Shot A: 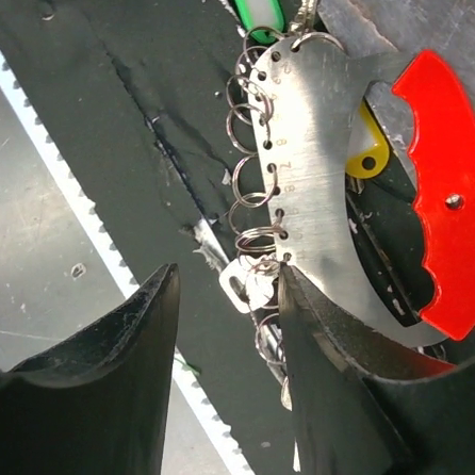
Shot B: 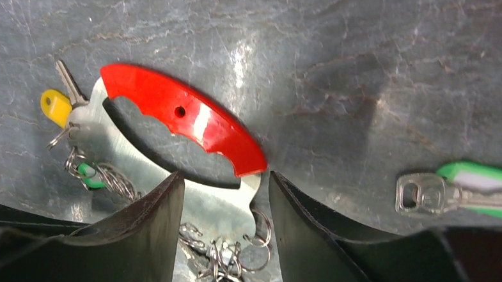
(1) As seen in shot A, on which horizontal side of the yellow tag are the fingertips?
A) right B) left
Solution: B
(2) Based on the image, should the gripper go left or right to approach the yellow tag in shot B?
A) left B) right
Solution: A
